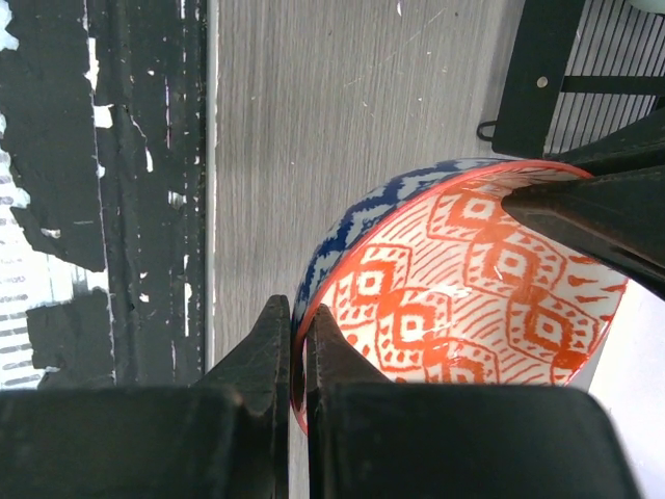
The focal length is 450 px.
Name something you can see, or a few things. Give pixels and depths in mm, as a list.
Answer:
- black rail (155,187): 266 mm

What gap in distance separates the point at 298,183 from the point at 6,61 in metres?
0.18

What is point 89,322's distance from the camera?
0.27 m

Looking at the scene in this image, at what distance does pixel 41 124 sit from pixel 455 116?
12.34 inches

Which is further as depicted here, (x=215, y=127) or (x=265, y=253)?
(x=265, y=253)

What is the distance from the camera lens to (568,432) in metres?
0.03

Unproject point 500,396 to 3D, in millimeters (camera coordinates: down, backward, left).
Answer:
(11, -35, -13)

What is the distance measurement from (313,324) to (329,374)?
0.03 m

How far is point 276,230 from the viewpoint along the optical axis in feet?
1.08

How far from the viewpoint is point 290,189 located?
324 millimetres

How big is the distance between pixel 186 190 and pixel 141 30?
92 millimetres

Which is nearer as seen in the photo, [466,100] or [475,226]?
[475,226]

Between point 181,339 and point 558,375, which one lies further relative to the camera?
point 181,339

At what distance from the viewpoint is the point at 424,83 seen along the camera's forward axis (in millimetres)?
363

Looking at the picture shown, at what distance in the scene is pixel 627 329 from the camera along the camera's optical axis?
0.77 m

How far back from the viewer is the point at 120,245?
0.868 ft

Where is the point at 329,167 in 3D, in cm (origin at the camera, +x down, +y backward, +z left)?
(-6.1, -33.7, 0.2)

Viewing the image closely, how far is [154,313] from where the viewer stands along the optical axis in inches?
11.50
